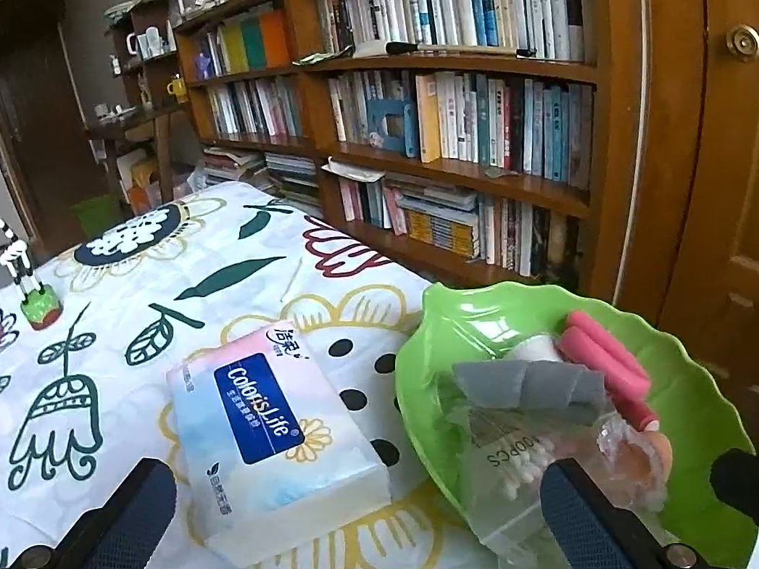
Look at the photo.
1. Spin the picture half a turn in its own plane. Which side of the bookshelf near [602, 209] is the tissue pack near [279, 461] on then, left or right?
right
2. Rejecting the object shown lower in the frame, which of the bookshelf near [602, 209] or the tissue pack near [279, 461] would be chosen?
the bookshelf
3. Would the bookshelf near [602, 209] need a longer hook than the tissue pack near [279, 461] to pull it in to the camera?
yes
4. Would the bookshelf near [602, 209] be in the half of this photo touching the neighbouring image if the neighbour went on the right?
yes
5. If something moved straight from the lens to each object at the same pace, which trip, to the bookshelf near [602, 209] or the tissue pack near [279, 461], would be slower?
the bookshelf
6. With 12 o'clock as straight ahead, which is closer to the direction of the grey cloth near [565, 389] for a viewer at the camera looking where it looks: 3 o'clock or 9 o'clock?
3 o'clock
